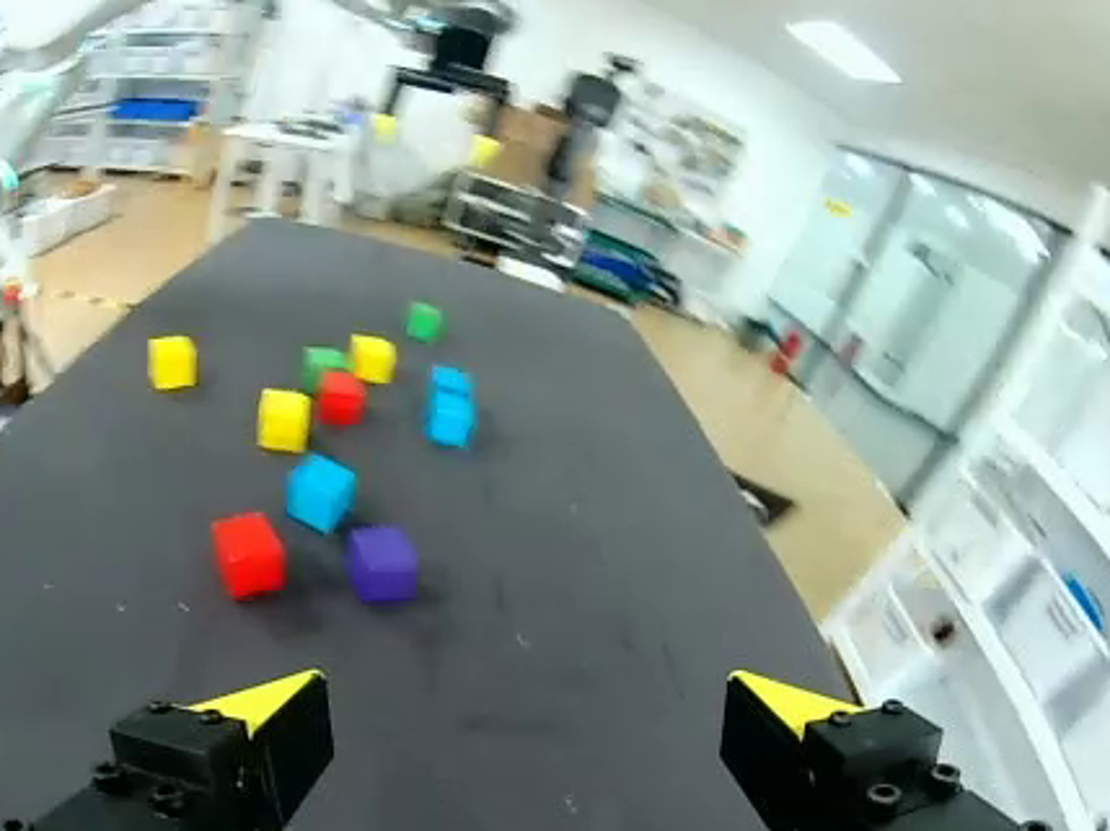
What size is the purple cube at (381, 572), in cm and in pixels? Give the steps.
True span ~ 4.4 cm
Endpoints: (381, 526), (381, 604)
Span in the image = 604 - 526 = 78 px
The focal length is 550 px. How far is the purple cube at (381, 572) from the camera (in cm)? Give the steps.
Distance = focal length * true span / span in the image = 550 * 4.4 / 78 = 31.0 cm
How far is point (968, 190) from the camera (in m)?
2.63
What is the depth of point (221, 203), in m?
2.02
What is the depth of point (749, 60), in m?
3.26
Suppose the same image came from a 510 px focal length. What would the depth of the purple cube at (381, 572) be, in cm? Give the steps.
Distance = focal length * true span / span in the image = 510 * 4.4 / 78 = 28.8 cm
